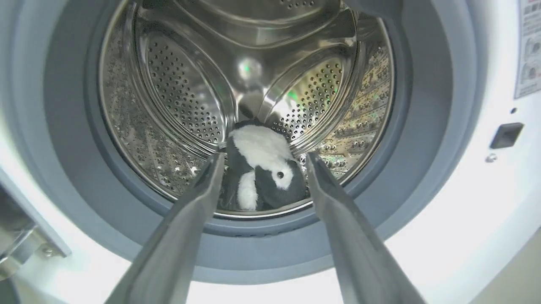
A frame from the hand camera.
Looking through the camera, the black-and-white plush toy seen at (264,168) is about 43 cm away.
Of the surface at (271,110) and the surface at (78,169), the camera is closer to the surface at (78,169).
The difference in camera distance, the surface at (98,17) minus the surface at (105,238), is -3 cm.
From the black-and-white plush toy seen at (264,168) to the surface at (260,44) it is 29 cm.
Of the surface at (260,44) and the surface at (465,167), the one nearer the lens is the surface at (465,167).
